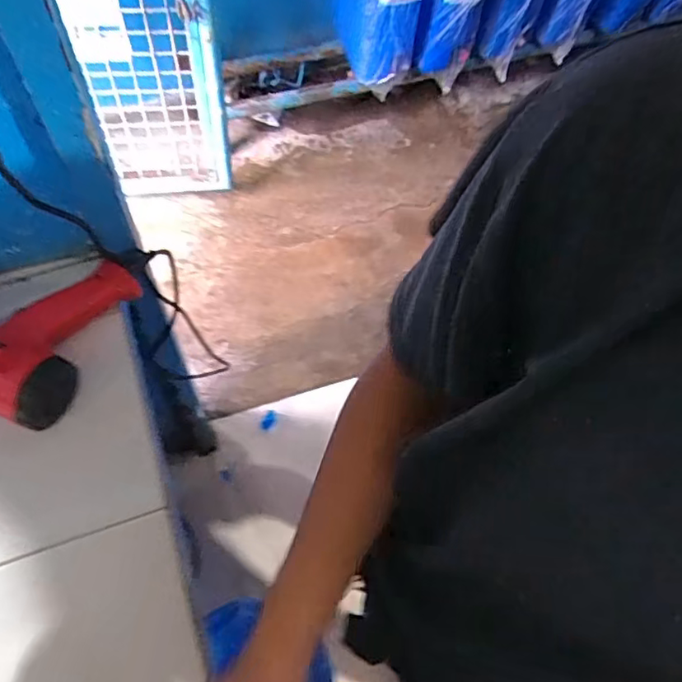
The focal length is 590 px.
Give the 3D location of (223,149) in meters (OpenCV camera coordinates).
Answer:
(-0.324, -0.527, 1.578)

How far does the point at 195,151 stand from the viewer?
1573mm

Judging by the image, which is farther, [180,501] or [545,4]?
[545,4]

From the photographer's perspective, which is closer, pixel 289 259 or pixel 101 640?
pixel 101 640

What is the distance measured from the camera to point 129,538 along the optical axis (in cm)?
53.3

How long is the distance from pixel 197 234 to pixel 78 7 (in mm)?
657

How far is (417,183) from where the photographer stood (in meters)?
1.771

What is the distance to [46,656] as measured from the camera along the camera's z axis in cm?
47.9

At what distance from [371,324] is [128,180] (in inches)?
31.23

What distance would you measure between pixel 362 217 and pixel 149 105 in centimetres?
67.6

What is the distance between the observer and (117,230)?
0.617 meters

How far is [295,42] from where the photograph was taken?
1.876 meters

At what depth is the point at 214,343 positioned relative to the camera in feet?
5.114

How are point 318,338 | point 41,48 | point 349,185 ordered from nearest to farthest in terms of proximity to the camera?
point 41,48 → point 318,338 → point 349,185

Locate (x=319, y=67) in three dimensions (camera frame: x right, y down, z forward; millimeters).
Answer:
(-70, -888, 1864)

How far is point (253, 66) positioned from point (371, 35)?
41.1 centimetres

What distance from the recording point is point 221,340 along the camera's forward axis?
1.561m

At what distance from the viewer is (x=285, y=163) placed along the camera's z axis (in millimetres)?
1794

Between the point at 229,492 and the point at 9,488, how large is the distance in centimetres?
83.9

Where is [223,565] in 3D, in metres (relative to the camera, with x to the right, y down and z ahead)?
(-0.250, 0.468, 1.260)

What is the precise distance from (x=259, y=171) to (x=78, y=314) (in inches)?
50.51

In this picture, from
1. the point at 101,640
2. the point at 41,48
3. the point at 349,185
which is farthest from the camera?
the point at 349,185

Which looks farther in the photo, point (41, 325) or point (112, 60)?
point (112, 60)
